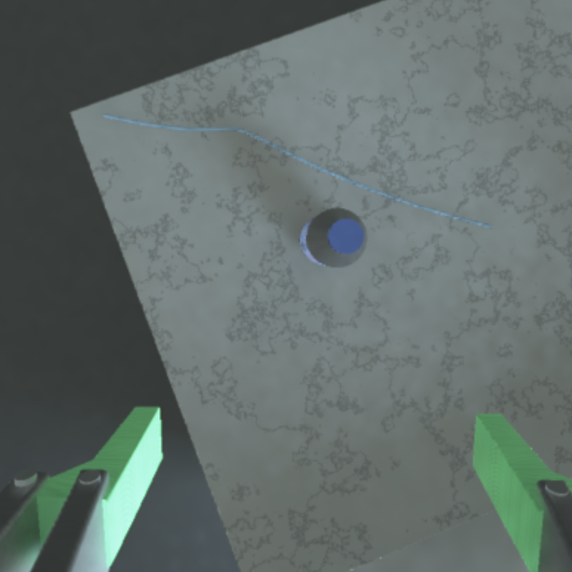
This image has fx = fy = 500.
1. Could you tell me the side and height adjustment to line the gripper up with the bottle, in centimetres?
2.5 centimetres right and 1.1 centimetres up in the end effector's frame.
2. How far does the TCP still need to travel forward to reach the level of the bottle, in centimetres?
27.6 centimetres ahead.
